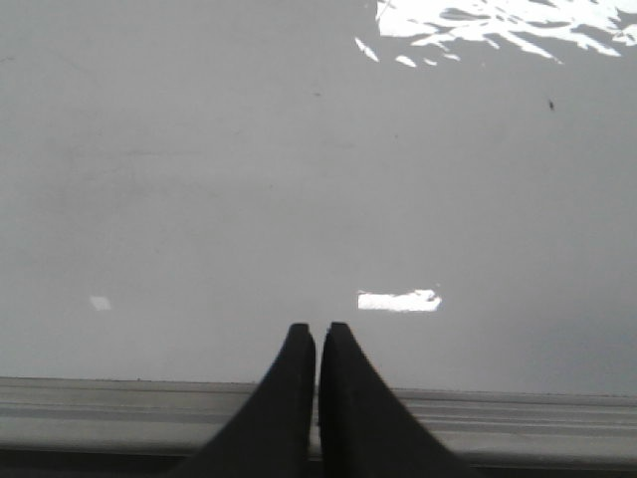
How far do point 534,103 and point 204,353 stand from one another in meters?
0.160

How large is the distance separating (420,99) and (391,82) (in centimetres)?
1.3

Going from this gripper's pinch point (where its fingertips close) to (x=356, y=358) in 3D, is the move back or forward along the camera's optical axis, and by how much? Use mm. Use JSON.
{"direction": "back", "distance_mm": 21}

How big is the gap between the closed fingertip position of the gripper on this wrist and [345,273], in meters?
0.076

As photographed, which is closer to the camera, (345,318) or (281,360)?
(281,360)

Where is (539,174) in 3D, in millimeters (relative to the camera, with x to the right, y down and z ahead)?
(85, -17, 190)

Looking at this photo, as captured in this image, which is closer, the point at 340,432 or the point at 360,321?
the point at 340,432

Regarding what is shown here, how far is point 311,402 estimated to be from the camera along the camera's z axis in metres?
0.079

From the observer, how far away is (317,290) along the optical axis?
0.191 m

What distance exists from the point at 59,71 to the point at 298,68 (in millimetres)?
93

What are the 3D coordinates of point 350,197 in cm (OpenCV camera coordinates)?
(1.2, -0.8, 19.2)

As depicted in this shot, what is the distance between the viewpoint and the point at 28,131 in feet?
0.634

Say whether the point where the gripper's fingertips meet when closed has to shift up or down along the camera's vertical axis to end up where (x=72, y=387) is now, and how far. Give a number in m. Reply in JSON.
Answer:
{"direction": "down", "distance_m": 0.027}

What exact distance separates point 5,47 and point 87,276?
9.5 cm

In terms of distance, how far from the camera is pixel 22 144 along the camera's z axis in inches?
7.61

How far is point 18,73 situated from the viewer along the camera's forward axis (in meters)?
0.194

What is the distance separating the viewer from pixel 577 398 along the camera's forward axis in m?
0.188

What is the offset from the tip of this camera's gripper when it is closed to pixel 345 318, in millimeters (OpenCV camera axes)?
(11, 5, 73)

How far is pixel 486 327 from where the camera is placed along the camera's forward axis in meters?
0.188

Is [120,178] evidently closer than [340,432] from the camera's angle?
No

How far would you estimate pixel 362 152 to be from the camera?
19.3cm

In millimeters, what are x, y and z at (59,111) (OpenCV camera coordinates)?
(-101, -42, 193)

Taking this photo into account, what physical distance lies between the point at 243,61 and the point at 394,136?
0.066 meters

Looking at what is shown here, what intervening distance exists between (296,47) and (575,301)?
0.475ft

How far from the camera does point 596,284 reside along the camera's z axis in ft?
0.615
